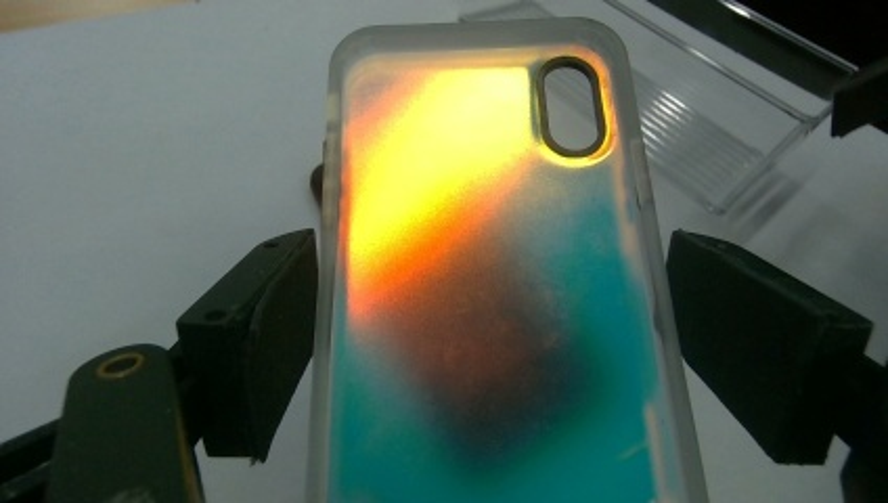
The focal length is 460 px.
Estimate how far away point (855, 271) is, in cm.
27.3
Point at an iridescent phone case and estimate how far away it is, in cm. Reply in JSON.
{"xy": [501, 395], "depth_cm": 8.1}
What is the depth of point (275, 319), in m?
0.075
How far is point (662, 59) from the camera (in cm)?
38.5
